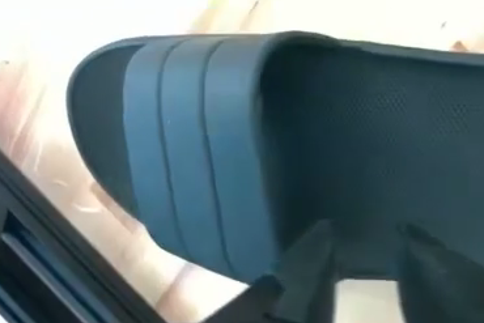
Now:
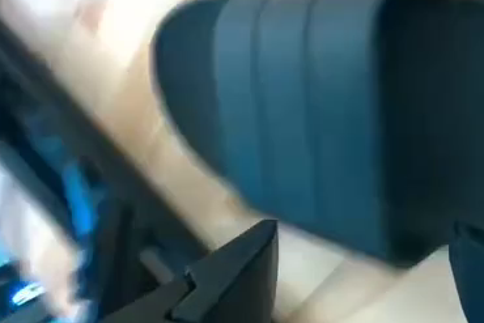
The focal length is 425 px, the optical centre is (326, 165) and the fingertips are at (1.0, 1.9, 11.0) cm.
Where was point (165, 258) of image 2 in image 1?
[27, 243]
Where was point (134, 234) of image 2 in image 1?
out of view
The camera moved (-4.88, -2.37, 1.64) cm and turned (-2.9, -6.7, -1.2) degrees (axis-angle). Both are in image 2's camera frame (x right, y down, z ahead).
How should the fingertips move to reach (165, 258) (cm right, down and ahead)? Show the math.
In image 1: (27, 243)
Lens distortion: small
Corrected for the turn = (27, 243) rotated by (2.9, 6.7, 1.2) degrees = (97, 211)
Shift in x = 97 - 165 = -68 px
Pixels from centre = 97 - 326 = -229 px
Depth = (focal length * move right - pixels from centre * move ahead) / shift = (425 * (-4.88) - (-229) * 1.64) / (-68) = (-2074 - (-375.56)) / (-68) = -1698.44 / (-68) = 25.0 cm
Right of the camera = (x - centre x) * depth / focal length = (165 - 326) * 25.0 / 425 = -9.5 cm
Down from the camera = (y - centre y) * depth / focal length = (258 - 165) * 25.0 / 425 = 5.5 cm
From the fingertips = (right, down, depth) - fingertips = (-9.5, 5.5, 25.0) - (1.0, 1.9, 11.0) = (-10.5, 3.6, 14.0) cm
Would closing now pinch that exact spot? no
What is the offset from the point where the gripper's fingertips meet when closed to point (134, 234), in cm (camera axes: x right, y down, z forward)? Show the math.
In image 1: out of view, so can't triangulate
Depth by eye ~ 23.8 cm
Right of the camera ~ -10.9 cm
Down from the camera ~ 3.9 cm
From the fingertips = (right, down, depth) - fingertips = (-10.9, 3.9, 23.8) - (1.0, 1.9, 11.0) = (-11.9, 2.0, 12.8) cm
Would closing now pinch that exact spot? no
